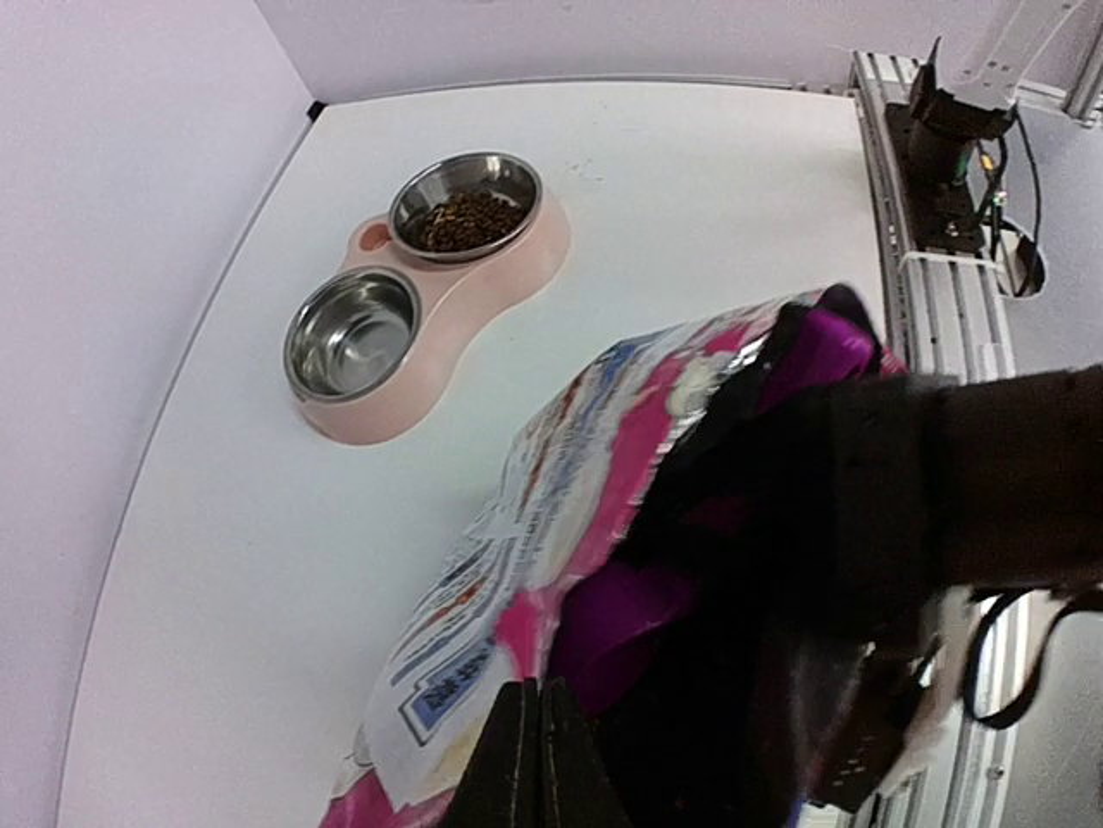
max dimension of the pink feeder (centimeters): 29.5
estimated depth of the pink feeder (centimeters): 49.6
